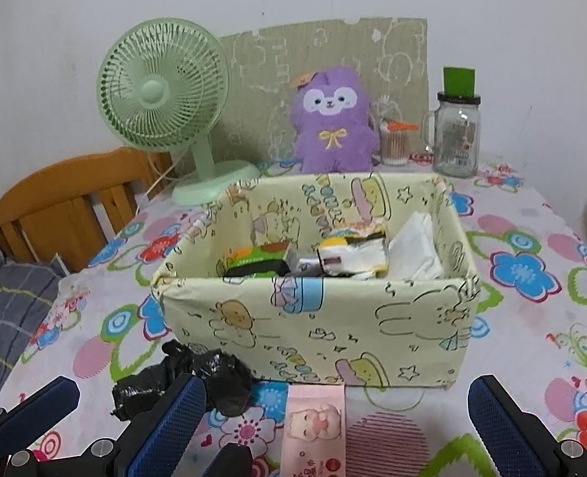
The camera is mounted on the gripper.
Is the yellow cartoon-print fabric box located at column 318, row 325 or is the point at column 342, row 220 the farther one from the camera? Reply in plain English.
=> The point at column 342, row 220 is the farther one.
Is the pink tissue packet located at column 318, row 449 or is the point at column 69, row 393 the farther one from the camera? Reply in plain English.
=> The pink tissue packet located at column 318, row 449 is the farther one.
How much distance separates the camera from the crumpled black plastic bag located at column 226, row 381? [millimeters] Reply in plain English.
=> The depth is 191 mm.
Which is nearer in depth, the point at column 246, row 114 or the point at column 404, row 335? Reply in plain English.
=> The point at column 404, row 335 is nearer.
the depth at the point at column 546, row 425? [millimeters] Reply in plain English.
=> Approximately 148 mm.
Let me check the distance from the yellow cartoon-print fabric box located at column 318, row 325 to the pink tissue packet located at column 318, row 449. [millimeters] Reply in plain English.
=> Straight line: 79 mm.
